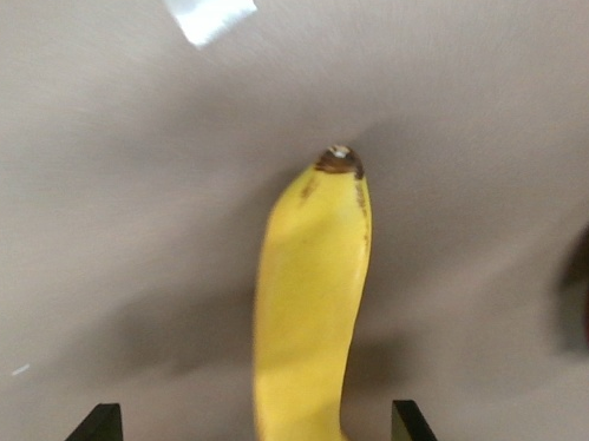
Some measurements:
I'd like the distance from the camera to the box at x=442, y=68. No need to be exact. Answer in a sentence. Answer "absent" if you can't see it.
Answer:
absent
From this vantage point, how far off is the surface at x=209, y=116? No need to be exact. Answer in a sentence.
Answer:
From where the picture was taken, the surface at x=209, y=116 is about 15 centimeters away.
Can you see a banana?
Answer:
Yes
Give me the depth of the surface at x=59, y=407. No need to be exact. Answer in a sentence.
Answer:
The estimated depth of the surface at x=59, y=407 from the camera is 19 centimeters.
